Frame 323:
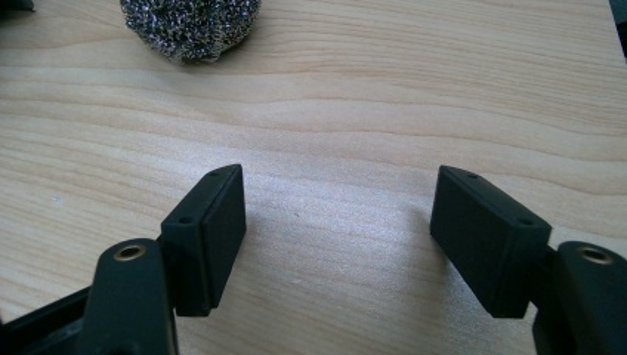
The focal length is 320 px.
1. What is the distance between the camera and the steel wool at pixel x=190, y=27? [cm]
Approx. 12.2 cm.
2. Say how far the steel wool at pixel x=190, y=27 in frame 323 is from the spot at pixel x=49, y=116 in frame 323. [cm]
Approx. 6.8 cm.
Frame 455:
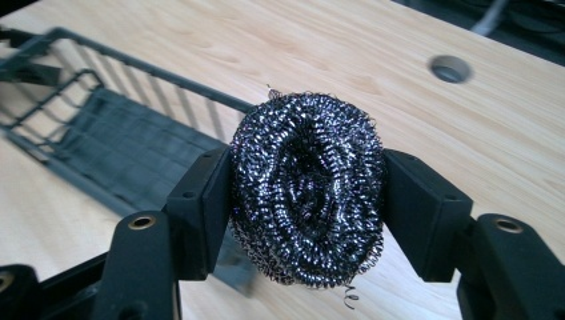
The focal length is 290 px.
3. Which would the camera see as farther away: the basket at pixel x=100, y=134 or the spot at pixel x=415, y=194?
The basket at pixel x=100, y=134.
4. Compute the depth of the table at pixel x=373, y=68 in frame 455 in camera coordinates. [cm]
Approx. 34.3 cm.
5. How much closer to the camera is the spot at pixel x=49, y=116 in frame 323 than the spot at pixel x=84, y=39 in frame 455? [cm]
9.8 cm.
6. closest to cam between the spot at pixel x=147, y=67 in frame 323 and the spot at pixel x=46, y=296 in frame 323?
The spot at pixel x=46, y=296 in frame 323.
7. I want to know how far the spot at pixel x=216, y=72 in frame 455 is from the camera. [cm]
Approx. 34.6 cm.
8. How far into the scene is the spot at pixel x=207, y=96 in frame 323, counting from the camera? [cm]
Approx. 13.4 cm.
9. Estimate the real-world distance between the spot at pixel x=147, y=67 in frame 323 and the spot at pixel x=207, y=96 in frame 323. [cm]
Approx. 3.4 cm.
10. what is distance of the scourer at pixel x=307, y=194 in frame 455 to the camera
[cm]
Approx. 8.8 cm.
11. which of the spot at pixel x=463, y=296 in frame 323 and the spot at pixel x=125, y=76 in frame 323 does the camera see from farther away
The spot at pixel x=125, y=76 in frame 323.
